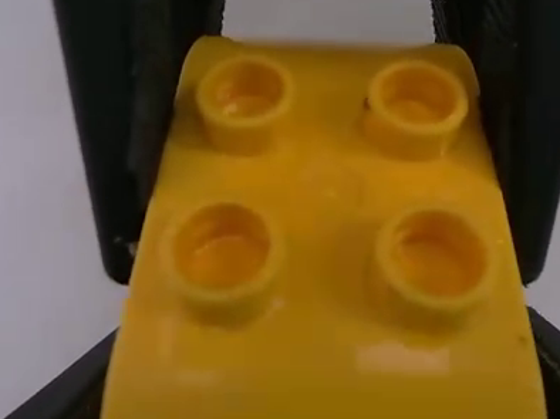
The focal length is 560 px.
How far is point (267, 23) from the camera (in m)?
0.155
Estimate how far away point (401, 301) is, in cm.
4.6
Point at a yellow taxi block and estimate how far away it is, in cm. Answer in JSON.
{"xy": [327, 327], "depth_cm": 4.7}
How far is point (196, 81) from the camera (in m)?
0.063
